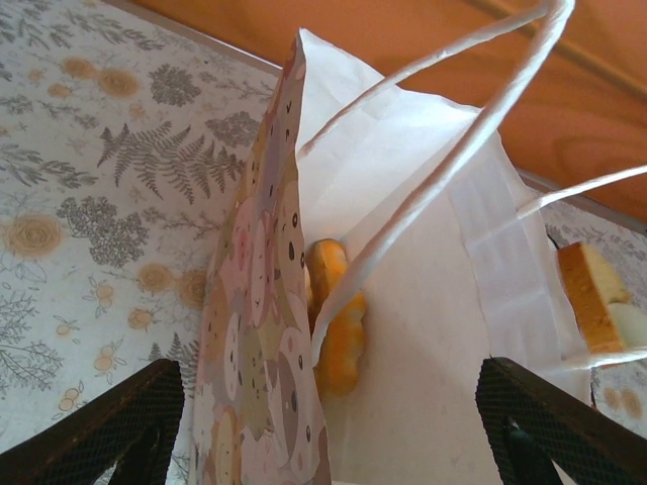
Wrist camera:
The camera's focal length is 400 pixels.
Would you need to slide right to line up with the bag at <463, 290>? Return a boolean.

True

How far does the hand need to go straight ahead to be even with the bag?

Looks like 132 mm.

What is the fingertip distance to the fake bread at <336, 373>?

About 221 mm.

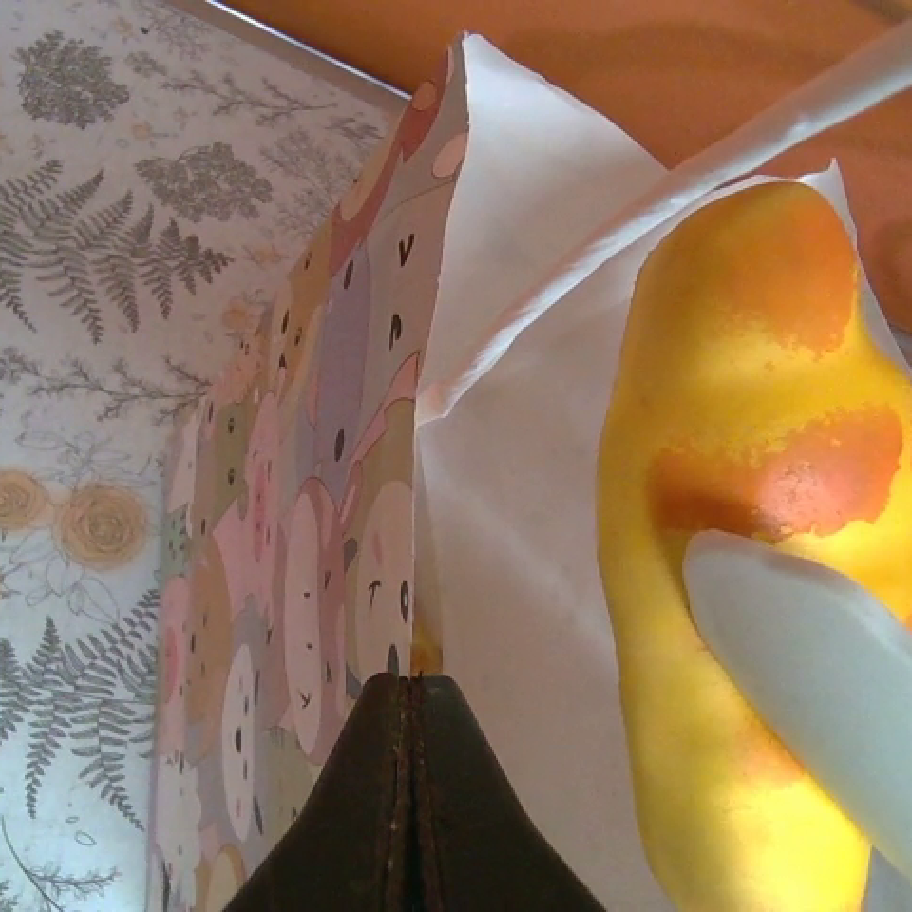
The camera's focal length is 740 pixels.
How far does the hand need to go straight ahead to be even with the bag at <382, 474>?

Looks like 40 mm.

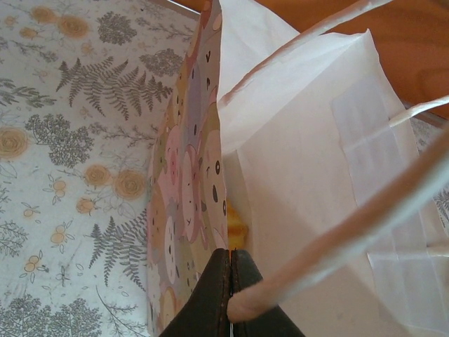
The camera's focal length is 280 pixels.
How far does the hand need to go straight ahead to be even with the bag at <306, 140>?

Looks like 194 mm.

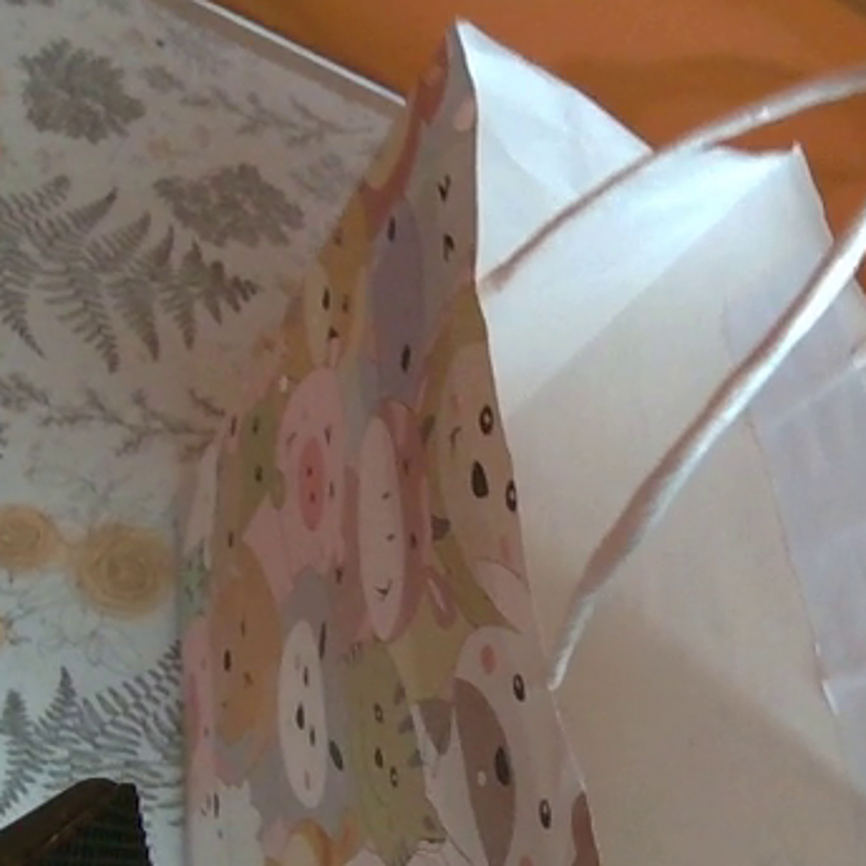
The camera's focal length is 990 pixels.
How far does the hand need to go straight ahead to be even with the bag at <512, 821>?

Looks like 55 mm.

